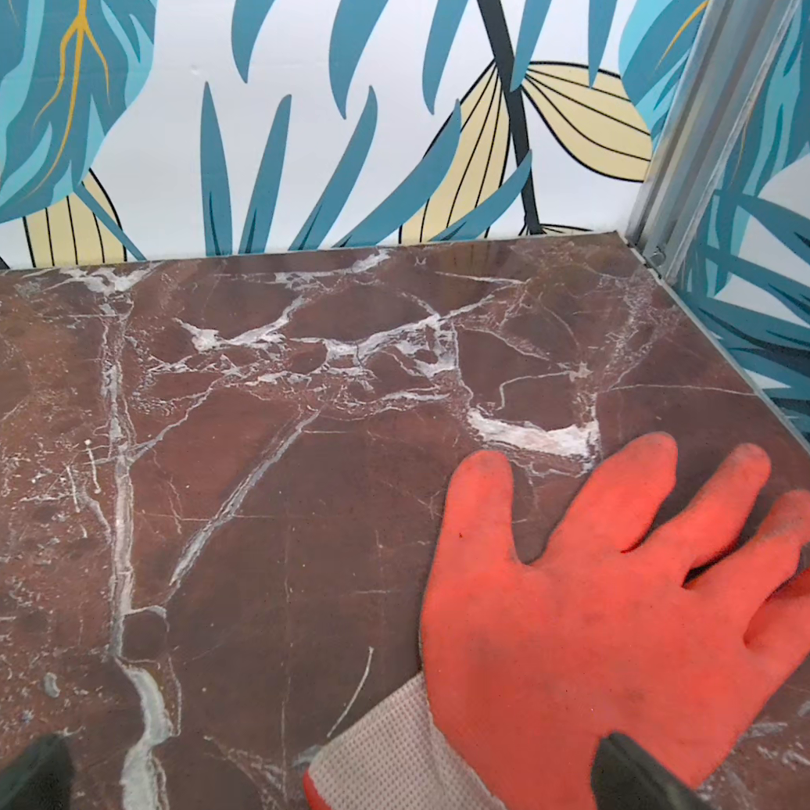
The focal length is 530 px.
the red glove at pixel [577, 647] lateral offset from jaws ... right: 88 millimetres
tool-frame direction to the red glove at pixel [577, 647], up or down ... down
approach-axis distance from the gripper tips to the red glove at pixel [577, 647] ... 79 millimetres
